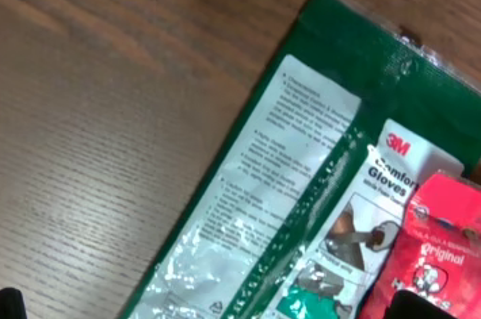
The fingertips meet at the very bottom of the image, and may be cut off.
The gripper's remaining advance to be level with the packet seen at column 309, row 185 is 152 mm.
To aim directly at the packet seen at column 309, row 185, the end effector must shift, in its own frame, down.
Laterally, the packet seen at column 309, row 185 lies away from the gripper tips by 63 mm right.
